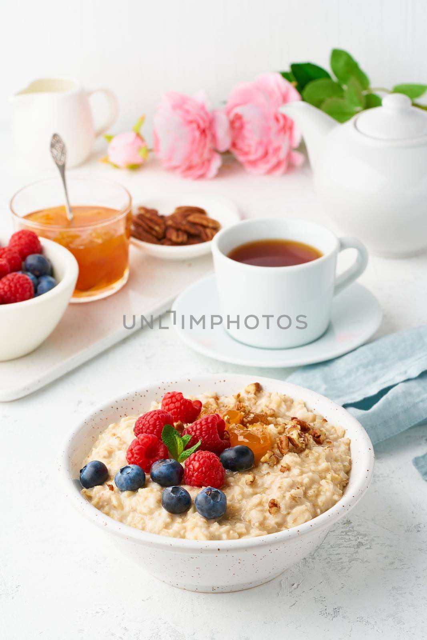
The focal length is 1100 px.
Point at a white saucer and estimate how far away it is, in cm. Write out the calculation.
Location: (329, 346)
Edge pixels: (176, 327), (375, 329)
Apparent size = √((375 - 176)² + (329 - 327)²) = 199 px
Real size ≈ 14.6 cm
Distance from the camera = focal length · real size / apparent size = 1100 · 14.6 / 199 = 80.7 cm
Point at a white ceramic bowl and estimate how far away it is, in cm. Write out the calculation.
Location: (215, 553)
Edge pixels: (67, 494), (356, 502)
Apparent size = √((356 - 67)² + (502 - 494)²) = 289 px
Real size ≈ 15.8 cm
Distance from the camera = focal length · real size / apparent size = 1100 · 15.8 / 289 = 60.1 cm
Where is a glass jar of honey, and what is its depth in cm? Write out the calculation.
Location: (84, 229)
Edge pixels: (39, 181), (127, 279)
Apparent size = √((127 - 39)² + (279 - 181)²) = 132 px
Real size ≈ 10.5 cm
Distance from the camera = focal length · real size / apparent size = 1100 · 10.5 / 132 = 87.5 cm
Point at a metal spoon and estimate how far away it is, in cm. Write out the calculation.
Location: (61, 166)
Edge pixels: (55, 133), (70, 221)
Apparent size = √((70 - 55)² + (221 - 133)²) = 89 px
Real size ≈ 7.2 cm
Distance from the camera = focal length · real size / apparent size = 1100 · 7.2 / 89 = 89.0 cm
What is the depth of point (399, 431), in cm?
71.6
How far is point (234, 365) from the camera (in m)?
0.792
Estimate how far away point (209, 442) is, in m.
0.637
